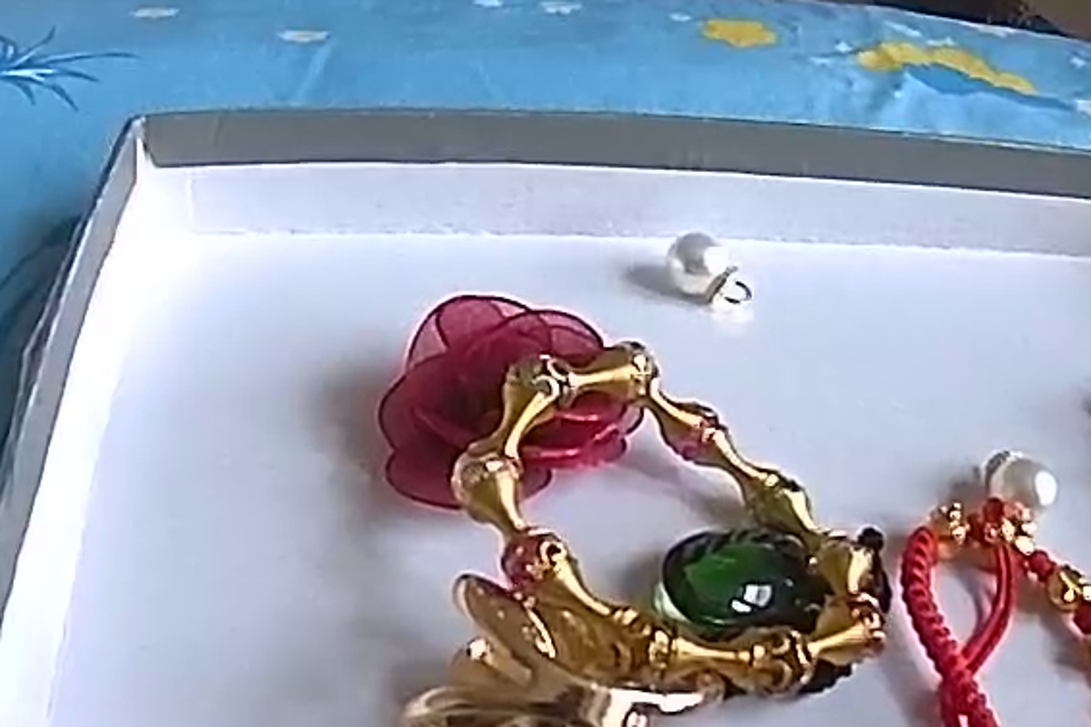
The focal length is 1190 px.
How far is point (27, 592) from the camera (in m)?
0.17
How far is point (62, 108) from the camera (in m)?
0.29
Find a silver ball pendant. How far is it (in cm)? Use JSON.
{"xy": [1014, 479], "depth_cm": 21.4}
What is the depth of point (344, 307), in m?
0.25
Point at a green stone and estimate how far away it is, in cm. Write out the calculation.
Position in the image: (725, 585)
Edges: (659, 594), (814, 572)
Span in the image = √((814 - 659)² + (594 - 572)²) = 157 px
True span ≈ 2.6 cm
Distance from the camera = focal length × true span / span in the image = 1190 × 2.6 / 157 = 19.7 cm
